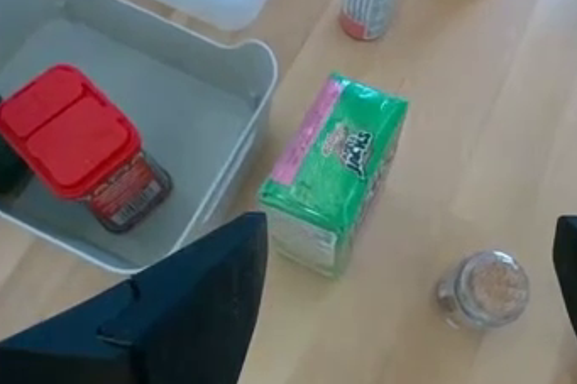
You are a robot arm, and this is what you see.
If a hand at the photo's centre retreats from the red-lidded jar, does it go left or right? right
Of right or left, which half of the picture lacks the red-lidded jar? right
